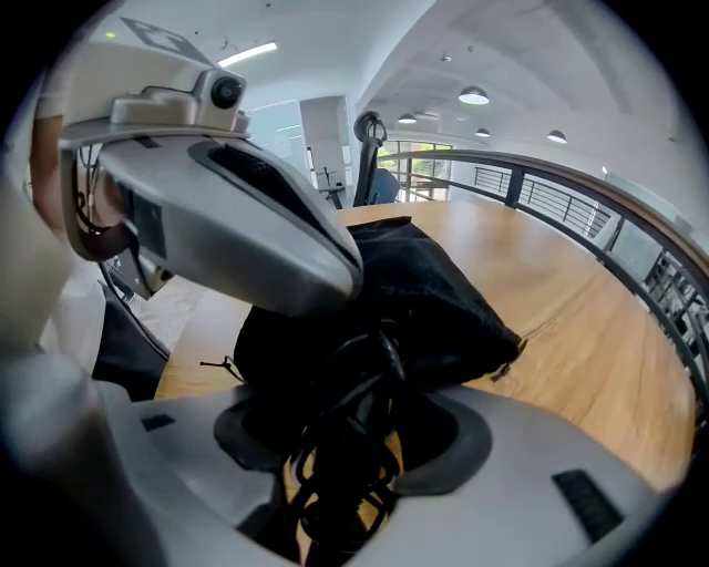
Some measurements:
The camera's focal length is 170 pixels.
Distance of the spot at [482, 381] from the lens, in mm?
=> About 109 millimetres
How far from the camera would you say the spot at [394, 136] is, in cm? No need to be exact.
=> About 404 centimetres
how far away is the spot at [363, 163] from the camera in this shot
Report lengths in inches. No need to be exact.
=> About 28 inches
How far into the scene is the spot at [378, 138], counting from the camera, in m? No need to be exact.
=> About 0.65 metres
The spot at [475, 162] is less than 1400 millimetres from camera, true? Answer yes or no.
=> Yes
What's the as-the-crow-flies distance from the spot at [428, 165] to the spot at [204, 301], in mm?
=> About 6795 millimetres
